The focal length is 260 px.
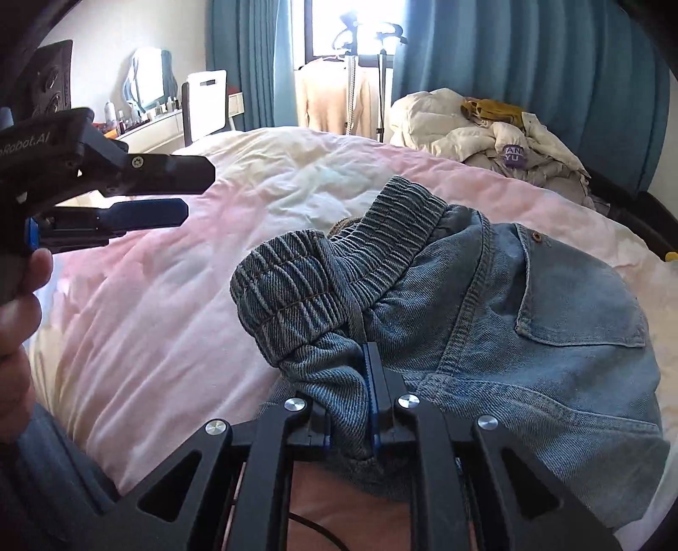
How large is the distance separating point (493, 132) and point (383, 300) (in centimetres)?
99.3

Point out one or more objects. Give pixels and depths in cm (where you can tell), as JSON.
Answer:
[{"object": "elastic waistband", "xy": [352, 259], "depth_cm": 15.0}, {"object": "jeans", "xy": [509, 322], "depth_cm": 13.3}, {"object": "back pocket", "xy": [581, 293]}, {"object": "bed", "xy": [178, 280], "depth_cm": 22.5}]

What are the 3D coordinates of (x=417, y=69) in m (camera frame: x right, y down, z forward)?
(0.369, -1.101, 0.946)

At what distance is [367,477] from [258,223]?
0.286m

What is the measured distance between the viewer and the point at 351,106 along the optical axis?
40.72 inches

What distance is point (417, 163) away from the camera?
0.404 metres

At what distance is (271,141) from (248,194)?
0.177 metres

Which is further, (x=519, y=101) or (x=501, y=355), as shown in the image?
(x=519, y=101)

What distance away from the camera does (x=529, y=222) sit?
31.8cm

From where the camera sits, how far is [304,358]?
0.104 m

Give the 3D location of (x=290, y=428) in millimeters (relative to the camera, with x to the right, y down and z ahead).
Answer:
(-16, 43, 69)

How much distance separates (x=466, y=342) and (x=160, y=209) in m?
0.194

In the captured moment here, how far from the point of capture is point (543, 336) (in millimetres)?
124

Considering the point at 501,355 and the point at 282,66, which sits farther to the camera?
the point at 282,66

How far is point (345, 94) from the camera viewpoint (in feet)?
3.385

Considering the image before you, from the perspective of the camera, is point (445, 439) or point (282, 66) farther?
point (282, 66)

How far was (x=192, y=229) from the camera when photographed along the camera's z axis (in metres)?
0.272

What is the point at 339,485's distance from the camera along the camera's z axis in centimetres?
12.1
